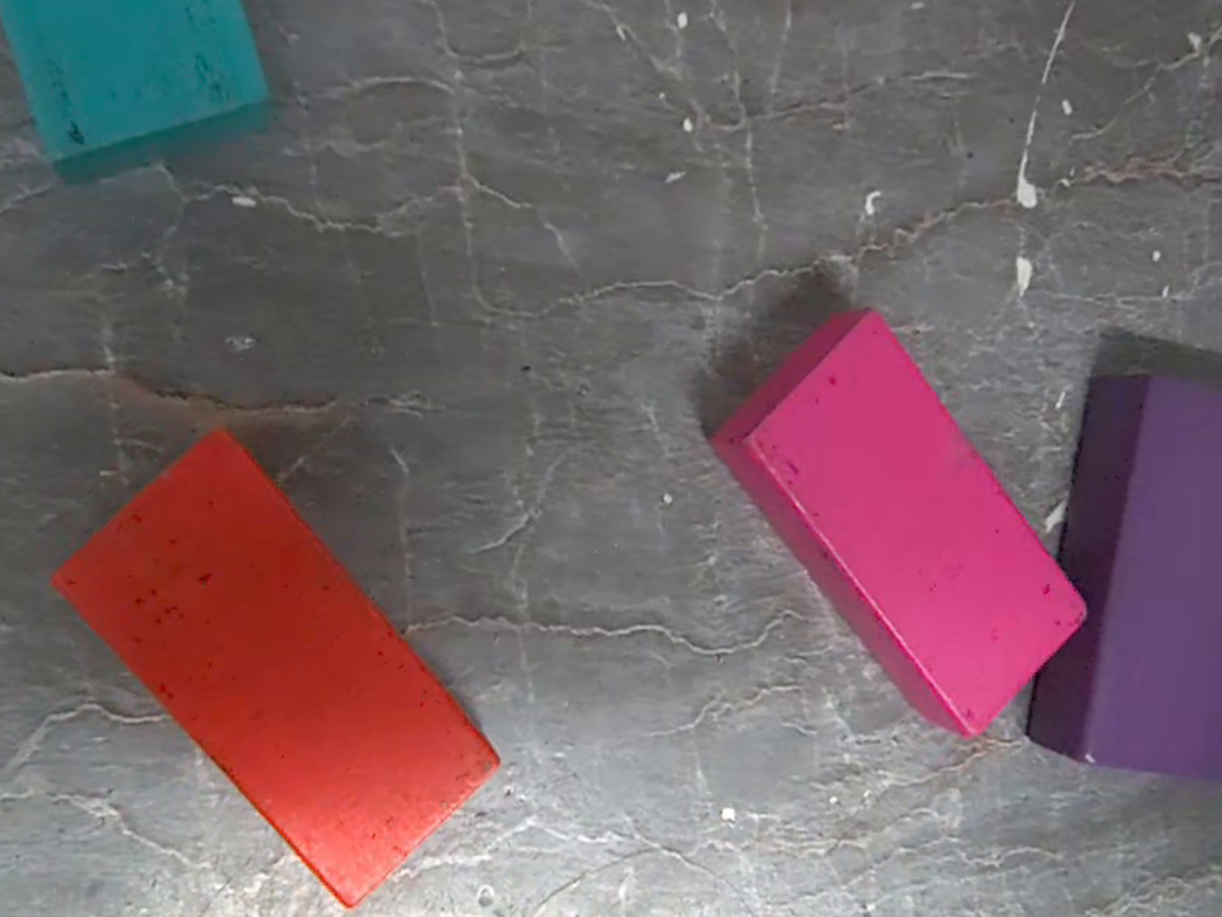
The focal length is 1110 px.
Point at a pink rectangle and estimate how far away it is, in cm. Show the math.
Location: (861, 470)
Endpoints: (784, 365), (1024, 684)
Size in pixels = √((1024 - 784)² + (684 - 365)²) = 399 px
True size ≈ 6.2 cm
Depth = focal length · true size / size in pixels = 1110 · 6.2 / 399 = 17.2 cm
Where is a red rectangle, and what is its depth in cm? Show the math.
Location: (210, 585)
Endpoints: (134, 500), (431, 828)
Size in pixels = √((431 - 134)² + (828 - 500)²) = 442 px
True size ≈ 5.9 cm
Depth = focal length · true size / size in pixels = 1110 · 5.9 / 442 = 14.8 cm
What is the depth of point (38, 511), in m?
0.16
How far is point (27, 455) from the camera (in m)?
0.16
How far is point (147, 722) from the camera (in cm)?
16.4
